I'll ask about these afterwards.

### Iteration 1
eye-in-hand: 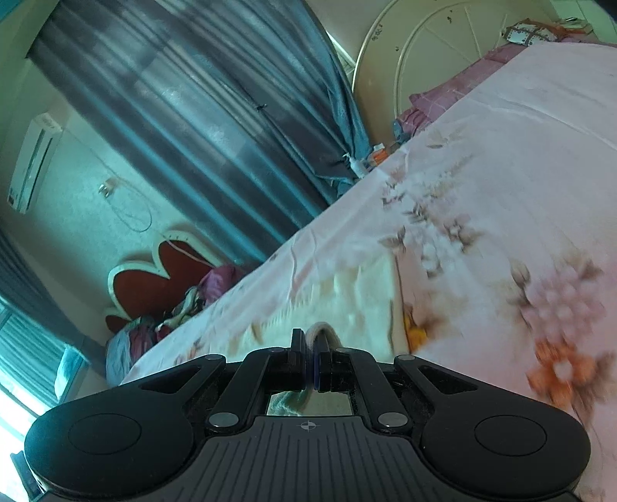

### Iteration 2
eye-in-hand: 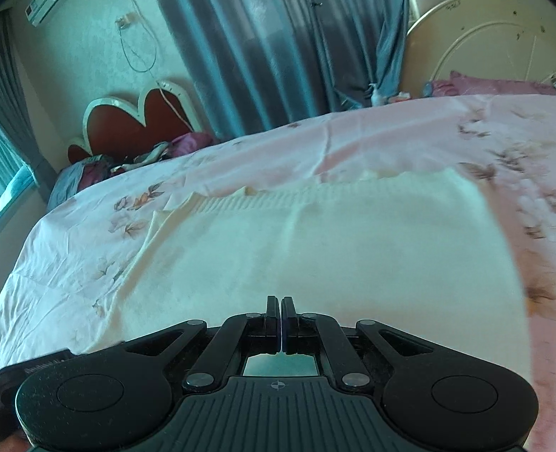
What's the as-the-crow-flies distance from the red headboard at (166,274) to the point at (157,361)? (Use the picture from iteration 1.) It comes to 134cm.
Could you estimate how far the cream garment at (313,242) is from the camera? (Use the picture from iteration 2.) It's 24cm away.
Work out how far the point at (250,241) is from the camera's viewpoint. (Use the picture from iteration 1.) It's about 179cm away.
